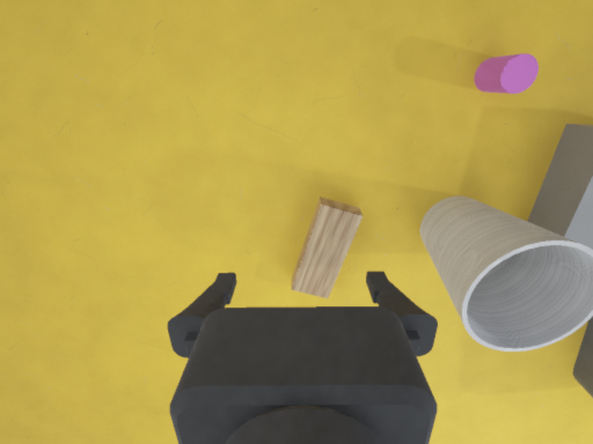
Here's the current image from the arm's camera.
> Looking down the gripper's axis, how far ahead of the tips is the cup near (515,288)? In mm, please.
46 millimeters
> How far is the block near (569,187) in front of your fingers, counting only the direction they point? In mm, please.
83 millimeters
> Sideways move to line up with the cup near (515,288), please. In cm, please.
17.0 centimeters to the right
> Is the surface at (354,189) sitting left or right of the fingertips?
right
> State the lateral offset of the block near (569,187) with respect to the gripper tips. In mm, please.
216 millimeters to the right
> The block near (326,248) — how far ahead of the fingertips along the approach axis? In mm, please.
91 millimeters
